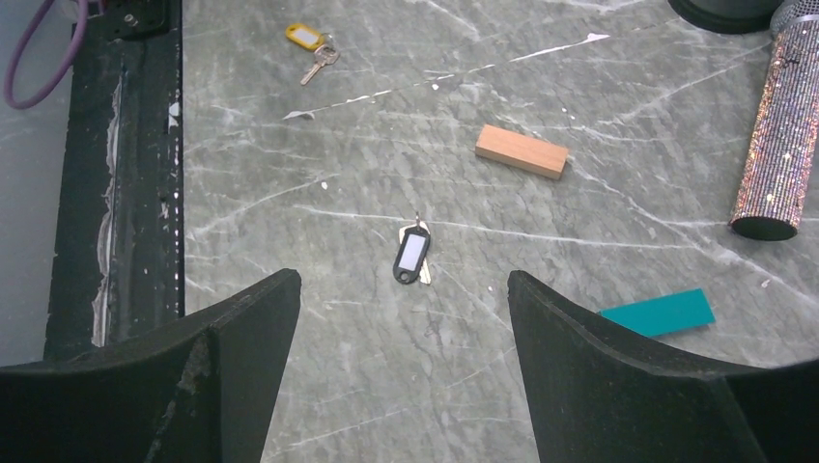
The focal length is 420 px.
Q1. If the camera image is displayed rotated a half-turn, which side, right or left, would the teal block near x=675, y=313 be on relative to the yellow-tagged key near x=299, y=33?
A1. Left

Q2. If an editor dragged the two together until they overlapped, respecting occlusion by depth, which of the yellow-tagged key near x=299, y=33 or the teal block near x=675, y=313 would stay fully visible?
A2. The teal block

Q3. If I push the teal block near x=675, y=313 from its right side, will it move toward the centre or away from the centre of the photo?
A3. Toward the centre

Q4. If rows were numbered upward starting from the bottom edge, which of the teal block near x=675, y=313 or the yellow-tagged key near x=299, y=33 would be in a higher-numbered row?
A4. The yellow-tagged key

